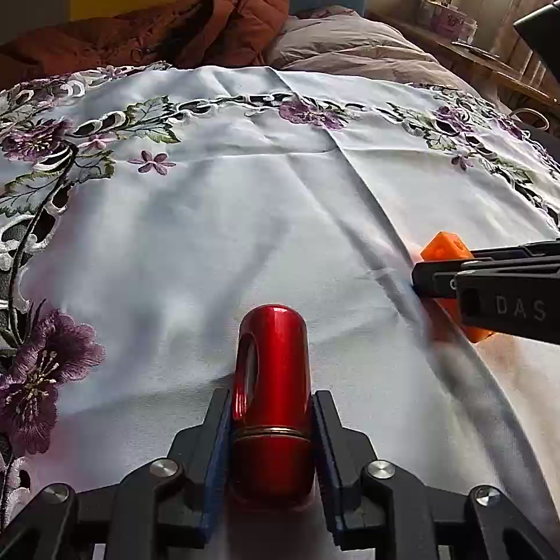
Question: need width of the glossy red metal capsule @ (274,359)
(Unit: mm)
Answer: Maybe 24 mm.

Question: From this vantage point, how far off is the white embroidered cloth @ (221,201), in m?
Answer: I'd estimate 0.192 m.

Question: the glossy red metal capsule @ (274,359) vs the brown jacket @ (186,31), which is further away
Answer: That would be the brown jacket.

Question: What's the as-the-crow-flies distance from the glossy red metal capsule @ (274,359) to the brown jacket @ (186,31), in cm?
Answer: Close to 62.0 cm.

